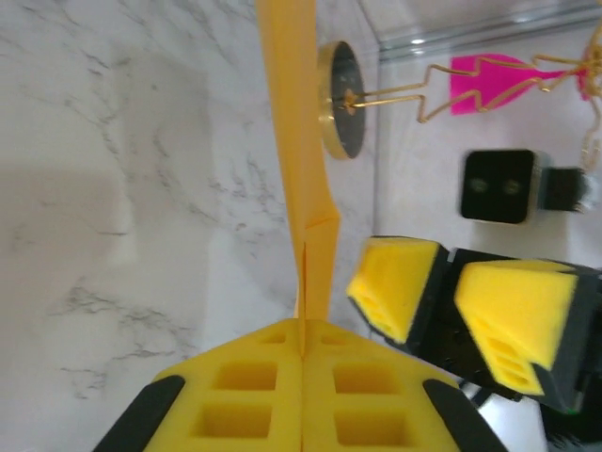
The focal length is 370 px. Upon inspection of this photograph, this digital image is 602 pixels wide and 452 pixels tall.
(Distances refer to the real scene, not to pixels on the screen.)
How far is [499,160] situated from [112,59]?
0.730 ft

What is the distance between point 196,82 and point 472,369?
0.250 metres

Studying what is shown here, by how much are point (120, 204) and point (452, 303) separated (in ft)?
0.642

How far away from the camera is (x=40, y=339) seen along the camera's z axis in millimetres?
171

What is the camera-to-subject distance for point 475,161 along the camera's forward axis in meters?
0.214

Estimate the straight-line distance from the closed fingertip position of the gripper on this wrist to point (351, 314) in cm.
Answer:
50.5

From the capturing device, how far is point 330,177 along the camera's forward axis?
496mm

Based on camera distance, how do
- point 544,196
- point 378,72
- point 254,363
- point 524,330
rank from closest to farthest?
point 254,363 < point 524,330 < point 544,196 < point 378,72

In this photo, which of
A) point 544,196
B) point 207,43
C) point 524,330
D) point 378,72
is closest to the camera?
point 524,330

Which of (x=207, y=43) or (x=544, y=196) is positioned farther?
(x=207, y=43)

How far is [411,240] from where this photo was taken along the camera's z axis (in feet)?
0.642

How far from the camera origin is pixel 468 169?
21.7cm

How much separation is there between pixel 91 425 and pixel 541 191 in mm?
267

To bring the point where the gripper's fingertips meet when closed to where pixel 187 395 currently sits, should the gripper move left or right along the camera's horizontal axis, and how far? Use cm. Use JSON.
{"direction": "left", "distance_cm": 1.9}

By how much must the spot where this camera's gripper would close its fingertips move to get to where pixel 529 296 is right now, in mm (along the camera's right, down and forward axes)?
(77, -5, 28)

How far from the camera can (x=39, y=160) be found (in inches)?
6.67

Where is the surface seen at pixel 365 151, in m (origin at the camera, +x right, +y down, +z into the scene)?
(0.115, -0.128, 0.643)

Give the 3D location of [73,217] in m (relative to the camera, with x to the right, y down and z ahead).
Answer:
(-0.114, -0.004, 0.185)

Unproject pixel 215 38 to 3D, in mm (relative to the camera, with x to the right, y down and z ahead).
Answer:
(-64, -143, 281)

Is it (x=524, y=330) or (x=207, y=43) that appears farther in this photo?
(x=207, y=43)

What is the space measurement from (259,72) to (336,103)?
14.5 centimetres

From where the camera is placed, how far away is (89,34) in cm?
19.1

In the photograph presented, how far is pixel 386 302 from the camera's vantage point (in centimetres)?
17.4

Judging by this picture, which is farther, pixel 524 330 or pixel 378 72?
pixel 378 72

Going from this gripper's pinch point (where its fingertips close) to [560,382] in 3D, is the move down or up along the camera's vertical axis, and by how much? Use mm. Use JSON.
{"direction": "down", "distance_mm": 25}

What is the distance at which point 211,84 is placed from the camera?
277mm

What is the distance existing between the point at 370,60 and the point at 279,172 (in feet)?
1.320
